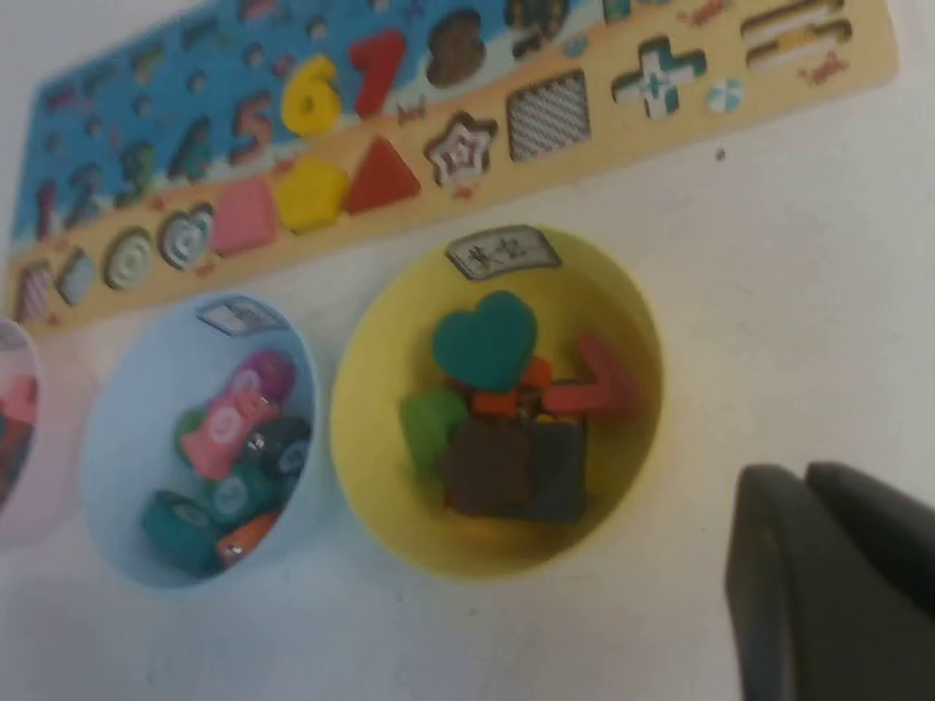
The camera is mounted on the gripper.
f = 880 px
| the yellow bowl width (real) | 12.5 centimeters |
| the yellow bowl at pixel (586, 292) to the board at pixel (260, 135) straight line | 22.9 centimeters |
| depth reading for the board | 47.1 centimeters |
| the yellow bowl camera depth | 32.8 centimeters |
